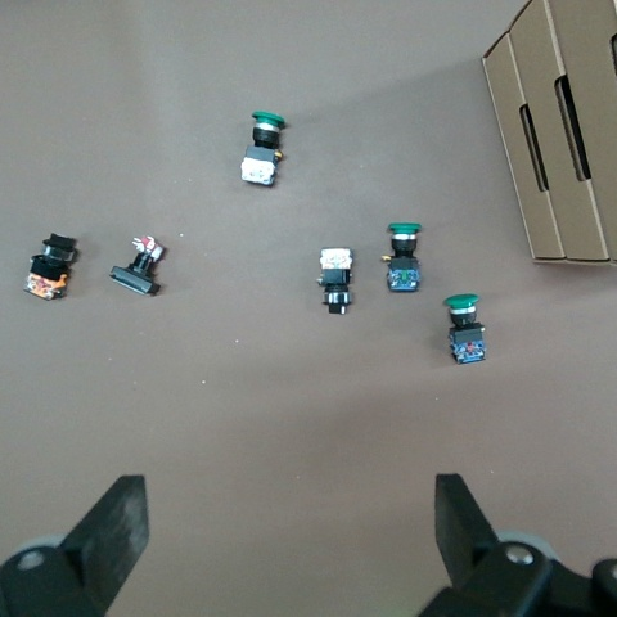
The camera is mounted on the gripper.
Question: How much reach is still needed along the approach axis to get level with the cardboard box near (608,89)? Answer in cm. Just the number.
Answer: 21.8

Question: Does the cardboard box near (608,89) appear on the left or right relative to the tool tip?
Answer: right

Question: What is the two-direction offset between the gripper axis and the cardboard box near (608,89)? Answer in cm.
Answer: right 22.2, up 19.7

